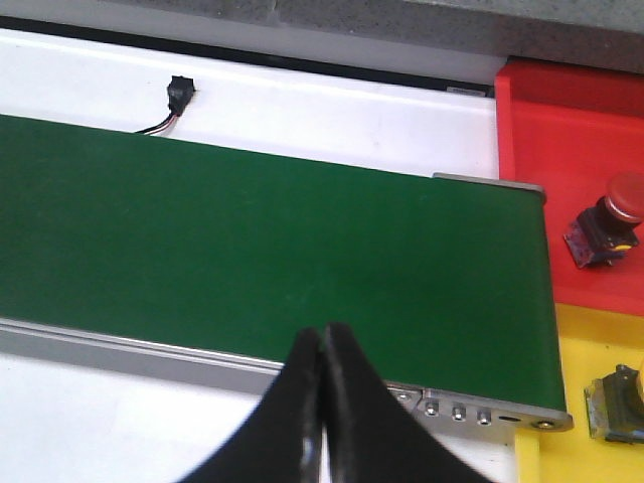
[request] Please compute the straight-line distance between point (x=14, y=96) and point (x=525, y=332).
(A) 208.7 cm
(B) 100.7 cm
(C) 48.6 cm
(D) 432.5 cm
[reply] C
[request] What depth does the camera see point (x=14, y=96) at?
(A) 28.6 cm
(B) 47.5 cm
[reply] B
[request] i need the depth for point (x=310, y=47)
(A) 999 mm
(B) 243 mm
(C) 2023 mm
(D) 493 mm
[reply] D
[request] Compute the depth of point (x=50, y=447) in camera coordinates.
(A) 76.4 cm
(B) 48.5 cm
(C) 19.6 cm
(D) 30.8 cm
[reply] D
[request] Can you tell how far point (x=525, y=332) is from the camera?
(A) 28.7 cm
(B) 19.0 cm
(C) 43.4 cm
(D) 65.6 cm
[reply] A
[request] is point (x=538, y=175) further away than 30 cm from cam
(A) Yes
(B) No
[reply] A
